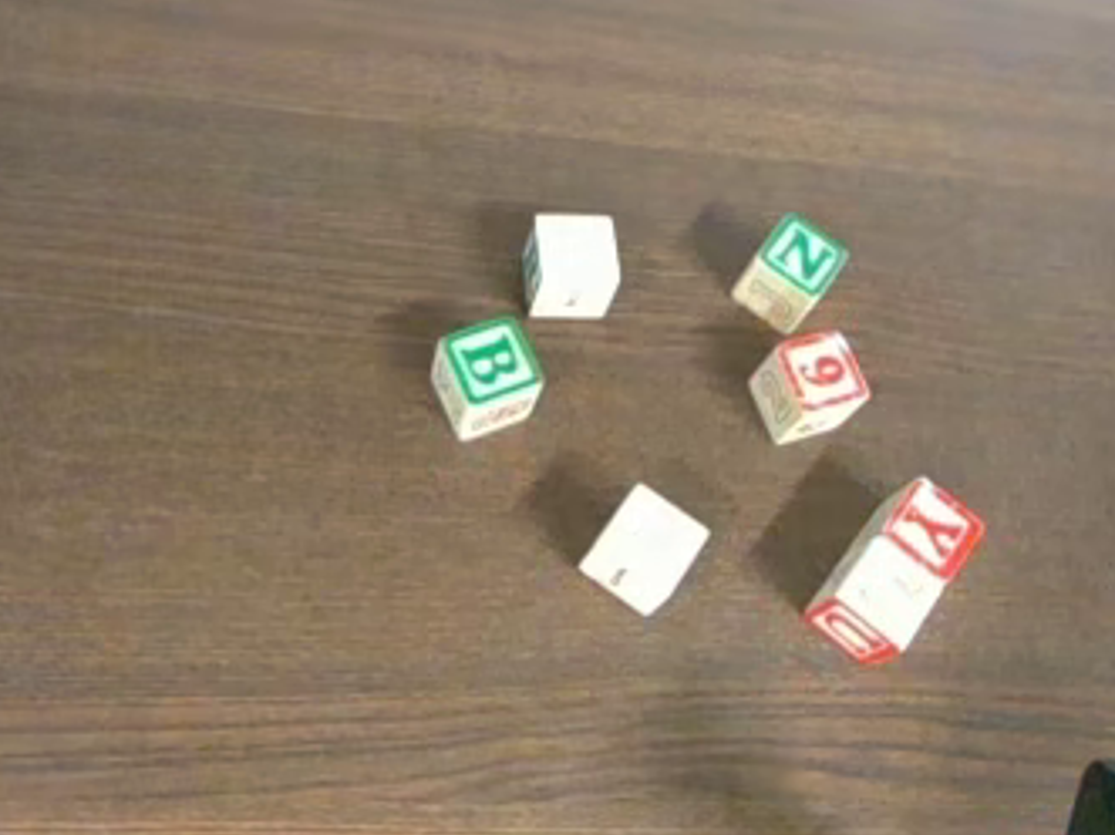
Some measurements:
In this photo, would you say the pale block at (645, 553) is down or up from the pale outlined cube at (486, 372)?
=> Down.
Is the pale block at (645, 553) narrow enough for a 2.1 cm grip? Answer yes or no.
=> No.
